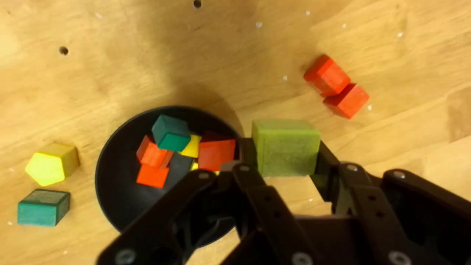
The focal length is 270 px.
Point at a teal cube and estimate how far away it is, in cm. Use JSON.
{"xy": [171, 133], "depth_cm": 28.3}
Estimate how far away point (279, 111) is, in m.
0.358
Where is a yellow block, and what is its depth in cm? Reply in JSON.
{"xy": [53, 163], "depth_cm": 29.4}
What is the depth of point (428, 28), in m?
0.359
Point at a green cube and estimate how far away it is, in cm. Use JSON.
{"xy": [286, 147], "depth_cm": 15.1}
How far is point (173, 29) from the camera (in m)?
0.314
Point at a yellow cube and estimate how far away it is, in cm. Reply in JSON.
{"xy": [190, 146], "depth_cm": 31.3}
